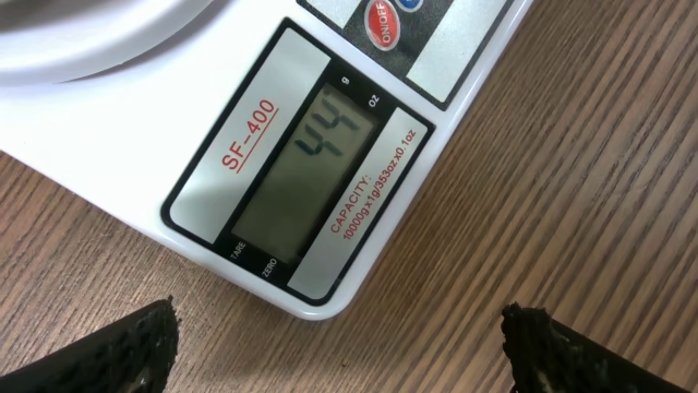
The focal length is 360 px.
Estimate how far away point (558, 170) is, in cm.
13.5
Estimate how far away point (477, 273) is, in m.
0.132
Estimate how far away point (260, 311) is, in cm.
12.4
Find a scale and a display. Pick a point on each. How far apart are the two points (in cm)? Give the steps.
Scale: pixel (253, 142), depth ≈ 10.2 cm
Display: pixel (279, 218), depth ≈ 10.5 cm
Offset in the image plane ≈ 2.3 cm
Depth offset = 10.5 - 10.2 = 0.3 cm
Total distance = sqrt(offset in the image plane^2 + depth offset^2) = sqrt(2.3^2 + 0.3^2) = 2.3 cm
